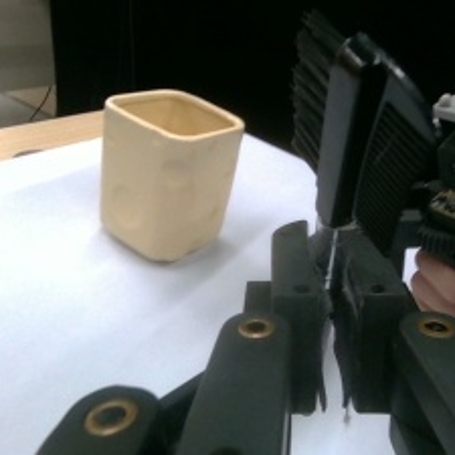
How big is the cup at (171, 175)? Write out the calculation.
Actual span ≈ 13.6 cm
Edges: (167, 260), (175, 92)
Apparent span = sqrt((175 - 167)^2 + (260 - 92)^2) = 168 px
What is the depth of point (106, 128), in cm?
30.4
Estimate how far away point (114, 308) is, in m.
0.292
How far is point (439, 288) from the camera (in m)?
0.248
